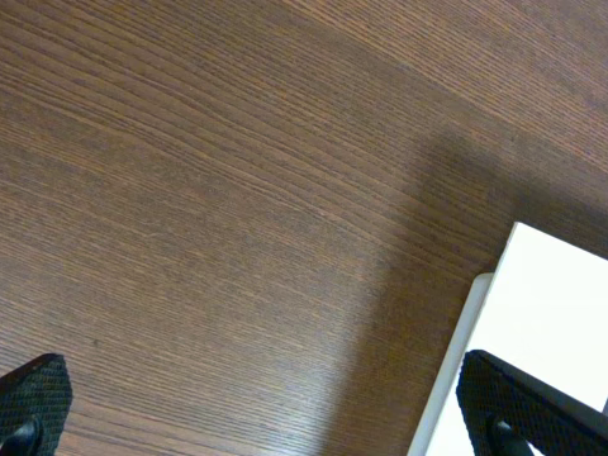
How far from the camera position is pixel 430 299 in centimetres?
27.1

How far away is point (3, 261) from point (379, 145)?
0.221 metres

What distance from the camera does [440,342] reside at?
27.6 cm

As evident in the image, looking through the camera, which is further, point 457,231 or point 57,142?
point 457,231

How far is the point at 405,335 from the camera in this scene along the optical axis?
0.268 m

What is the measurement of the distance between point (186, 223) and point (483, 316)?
0.170 meters

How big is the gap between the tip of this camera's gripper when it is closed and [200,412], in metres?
0.169

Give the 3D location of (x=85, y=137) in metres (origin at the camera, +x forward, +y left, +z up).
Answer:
(0.210, 0.117, 0.049)

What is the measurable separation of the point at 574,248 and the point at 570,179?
0.078 metres

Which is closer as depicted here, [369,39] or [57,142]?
[57,142]

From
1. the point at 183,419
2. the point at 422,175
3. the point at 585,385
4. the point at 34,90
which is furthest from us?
the point at 585,385

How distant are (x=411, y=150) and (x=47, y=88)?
0.686ft

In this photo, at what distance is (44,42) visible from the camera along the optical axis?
0.661ft

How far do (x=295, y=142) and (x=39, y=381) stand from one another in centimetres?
18.7

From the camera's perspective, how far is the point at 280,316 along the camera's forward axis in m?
0.246

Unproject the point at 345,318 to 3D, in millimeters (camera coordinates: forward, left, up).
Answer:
(257, -25, -56)

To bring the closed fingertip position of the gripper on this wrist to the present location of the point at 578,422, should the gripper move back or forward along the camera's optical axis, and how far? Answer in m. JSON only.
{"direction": "back", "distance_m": 0.029}

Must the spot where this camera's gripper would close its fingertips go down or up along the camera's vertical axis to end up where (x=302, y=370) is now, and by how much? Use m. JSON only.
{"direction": "down", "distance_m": 0.053}

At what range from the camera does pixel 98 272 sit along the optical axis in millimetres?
217

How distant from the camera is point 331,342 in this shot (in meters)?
0.255

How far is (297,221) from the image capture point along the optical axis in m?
0.244

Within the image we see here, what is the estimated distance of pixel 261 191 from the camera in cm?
23.7

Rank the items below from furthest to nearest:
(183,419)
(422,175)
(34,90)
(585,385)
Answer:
1. (585,385)
2. (422,175)
3. (183,419)
4. (34,90)

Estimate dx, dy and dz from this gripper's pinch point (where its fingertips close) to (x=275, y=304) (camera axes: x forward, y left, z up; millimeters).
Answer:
(150, 8, -12)

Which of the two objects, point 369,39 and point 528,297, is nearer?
point 369,39

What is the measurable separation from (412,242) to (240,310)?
0.115 m

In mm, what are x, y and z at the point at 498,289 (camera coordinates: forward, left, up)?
(229, -103, -33)
